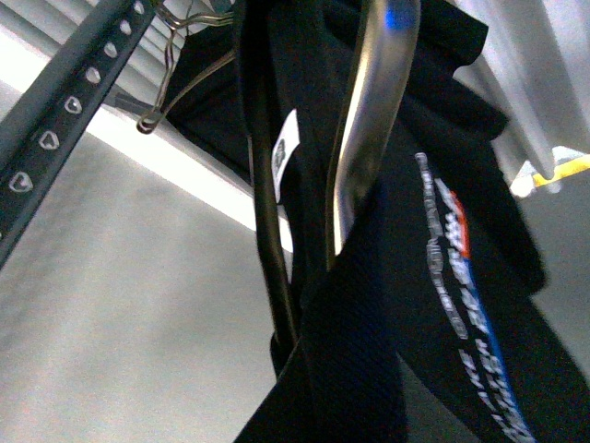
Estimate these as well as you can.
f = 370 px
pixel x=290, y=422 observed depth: 0.06 metres
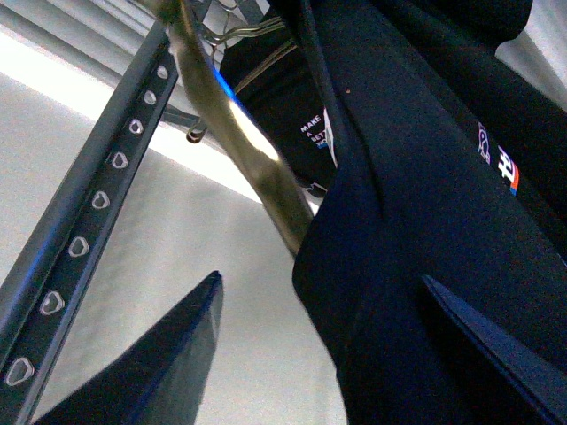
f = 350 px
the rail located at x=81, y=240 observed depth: 0.36 metres
